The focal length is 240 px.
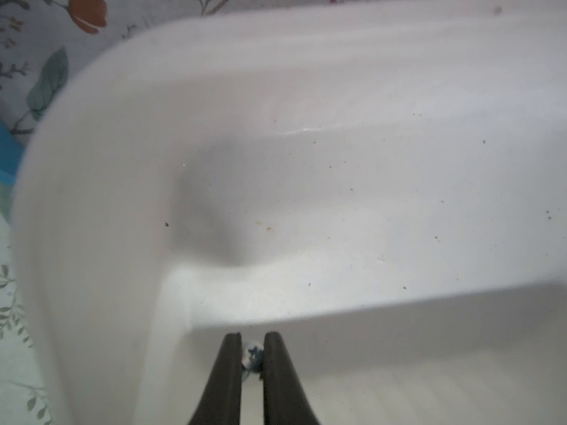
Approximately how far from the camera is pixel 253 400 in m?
0.061

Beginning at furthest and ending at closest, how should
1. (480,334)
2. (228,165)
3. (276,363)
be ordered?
(480,334) > (228,165) > (276,363)

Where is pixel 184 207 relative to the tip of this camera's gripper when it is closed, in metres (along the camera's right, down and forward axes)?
(-0.035, -0.052, 0.008)

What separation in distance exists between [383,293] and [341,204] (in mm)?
49

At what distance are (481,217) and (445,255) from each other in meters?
0.022

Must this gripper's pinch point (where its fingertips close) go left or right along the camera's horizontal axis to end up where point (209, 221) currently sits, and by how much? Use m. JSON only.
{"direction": "left", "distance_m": 0.023}

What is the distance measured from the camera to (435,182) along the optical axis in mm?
115

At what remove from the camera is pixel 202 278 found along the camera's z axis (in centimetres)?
10.9

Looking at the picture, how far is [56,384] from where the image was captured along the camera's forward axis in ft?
0.383

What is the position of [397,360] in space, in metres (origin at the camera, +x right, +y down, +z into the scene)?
(0.058, 0.072, 0.131)

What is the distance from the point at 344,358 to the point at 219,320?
0.067 meters

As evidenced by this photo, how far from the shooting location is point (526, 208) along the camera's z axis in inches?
4.91

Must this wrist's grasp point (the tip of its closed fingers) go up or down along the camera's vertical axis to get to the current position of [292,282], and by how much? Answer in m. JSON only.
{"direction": "up", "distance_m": 0.019}

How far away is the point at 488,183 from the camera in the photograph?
0.119m

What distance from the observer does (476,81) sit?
4.24 inches

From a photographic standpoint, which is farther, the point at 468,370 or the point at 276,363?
the point at 468,370

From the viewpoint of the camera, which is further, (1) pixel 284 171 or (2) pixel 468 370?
(2) pixel 468 370

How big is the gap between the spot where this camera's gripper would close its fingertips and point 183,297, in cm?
4.2

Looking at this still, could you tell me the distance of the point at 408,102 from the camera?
0.106 metres

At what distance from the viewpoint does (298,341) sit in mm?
124

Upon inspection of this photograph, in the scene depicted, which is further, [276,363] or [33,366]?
[33,366]

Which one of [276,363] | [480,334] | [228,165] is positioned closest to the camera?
[276,363]

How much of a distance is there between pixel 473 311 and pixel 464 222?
0.143 ft

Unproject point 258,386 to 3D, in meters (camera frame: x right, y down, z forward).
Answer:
(-0.007, 0.044, 0.065)

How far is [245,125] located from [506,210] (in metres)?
0.127

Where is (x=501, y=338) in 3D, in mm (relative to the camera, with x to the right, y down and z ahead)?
(110, 60, 135)

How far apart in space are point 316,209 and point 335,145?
27mm
